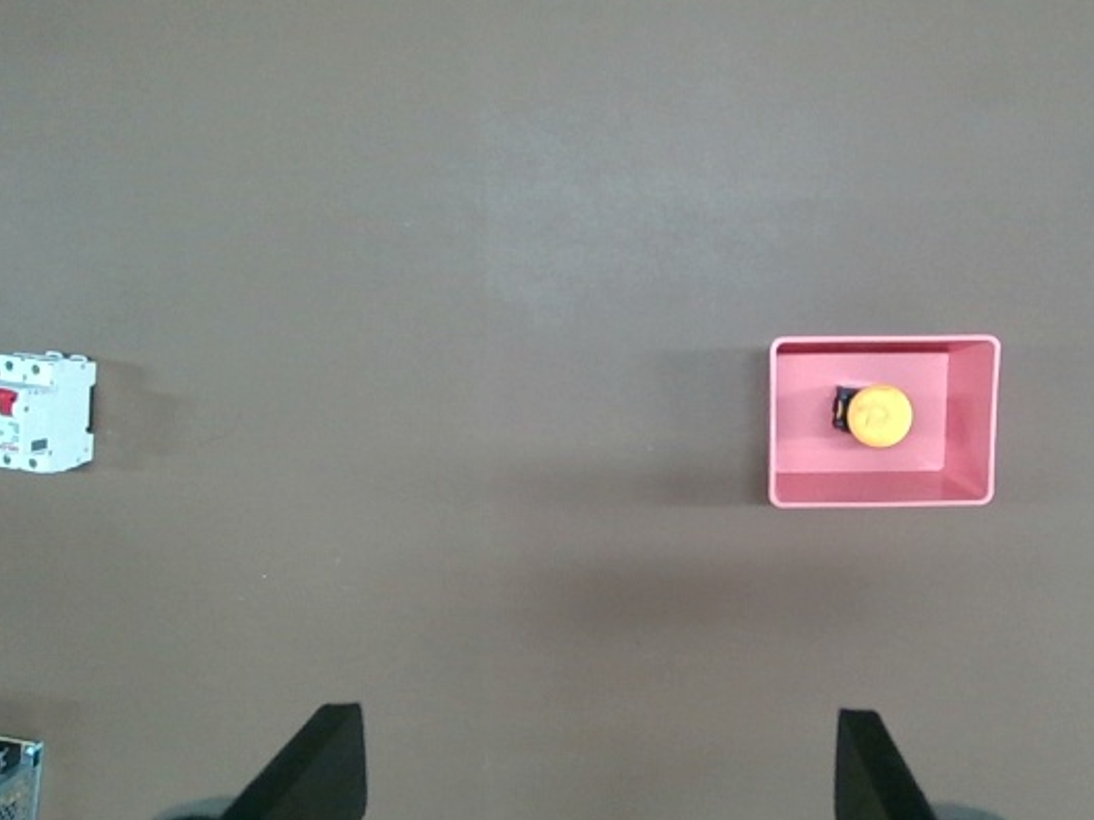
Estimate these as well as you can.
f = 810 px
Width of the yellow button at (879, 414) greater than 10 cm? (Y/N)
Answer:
N
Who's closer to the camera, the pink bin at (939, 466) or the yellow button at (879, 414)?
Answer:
The yellow button
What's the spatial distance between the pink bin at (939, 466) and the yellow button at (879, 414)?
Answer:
11.5 cm
